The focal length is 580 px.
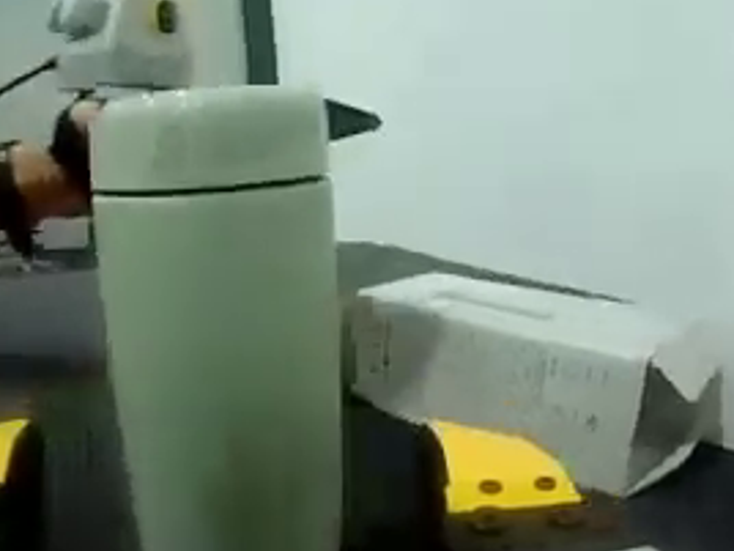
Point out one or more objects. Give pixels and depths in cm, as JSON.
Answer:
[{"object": "pale green cup", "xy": [217, 363], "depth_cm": 12.0}, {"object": "white carton box", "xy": [529, 371], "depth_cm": 25.5}]

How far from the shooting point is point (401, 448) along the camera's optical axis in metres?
0.29

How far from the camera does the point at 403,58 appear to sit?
724 mm

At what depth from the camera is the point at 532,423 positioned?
258mm

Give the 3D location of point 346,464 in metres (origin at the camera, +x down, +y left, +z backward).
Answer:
(0.093, 0.007, -0.276)

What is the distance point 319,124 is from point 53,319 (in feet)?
1.53

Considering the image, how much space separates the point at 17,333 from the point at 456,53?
55.9cm

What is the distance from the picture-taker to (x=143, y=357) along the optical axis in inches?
4.83

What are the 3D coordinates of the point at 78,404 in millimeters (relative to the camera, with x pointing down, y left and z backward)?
(87, 173, -323)

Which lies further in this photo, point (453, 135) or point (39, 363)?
point (453, 135)

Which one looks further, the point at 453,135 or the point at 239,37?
the point at 239,37

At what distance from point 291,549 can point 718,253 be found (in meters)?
0.42

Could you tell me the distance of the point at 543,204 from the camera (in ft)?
1.90

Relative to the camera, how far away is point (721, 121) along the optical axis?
1.289ft

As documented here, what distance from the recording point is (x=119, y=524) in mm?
215

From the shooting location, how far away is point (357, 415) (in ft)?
1.08

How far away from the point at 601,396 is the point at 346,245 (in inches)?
25.61

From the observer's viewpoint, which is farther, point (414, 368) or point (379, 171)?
point (379, 171)
